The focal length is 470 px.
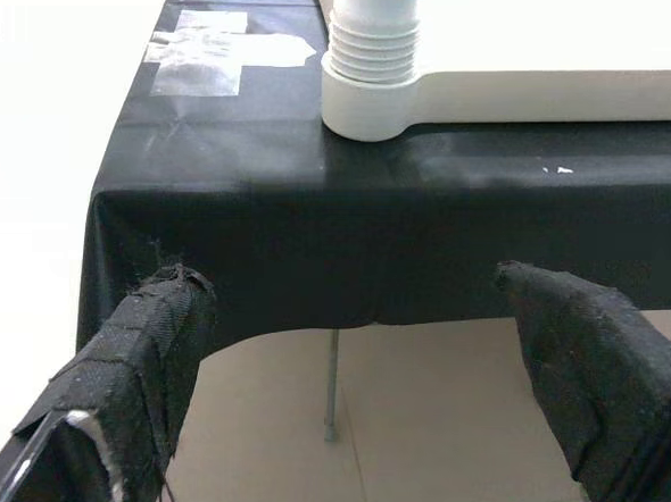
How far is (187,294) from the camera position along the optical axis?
8.6 cm

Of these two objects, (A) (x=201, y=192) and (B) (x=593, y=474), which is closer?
(B) (x=593, y=474)

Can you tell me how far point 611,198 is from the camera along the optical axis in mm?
249

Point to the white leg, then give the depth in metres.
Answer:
(372, 38), 0.215 metres

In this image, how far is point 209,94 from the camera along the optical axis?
27.8cm

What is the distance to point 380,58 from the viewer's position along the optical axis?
0.222 m

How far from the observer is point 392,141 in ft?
0.851

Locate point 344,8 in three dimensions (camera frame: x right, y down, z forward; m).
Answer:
(0.004, -0.116, 0.216)

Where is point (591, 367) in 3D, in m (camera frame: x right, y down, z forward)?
(0.041, 0.019, 0.074)

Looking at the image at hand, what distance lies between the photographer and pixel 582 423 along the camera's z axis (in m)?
0.075

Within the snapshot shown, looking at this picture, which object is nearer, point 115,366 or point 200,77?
point 115,366

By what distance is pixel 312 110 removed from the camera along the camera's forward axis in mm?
274

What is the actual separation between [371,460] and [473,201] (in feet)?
2.281

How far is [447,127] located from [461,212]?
0.061m

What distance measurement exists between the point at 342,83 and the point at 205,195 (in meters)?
0.091

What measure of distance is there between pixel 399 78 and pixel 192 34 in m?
0.183

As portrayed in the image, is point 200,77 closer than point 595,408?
No

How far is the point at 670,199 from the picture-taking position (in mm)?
253
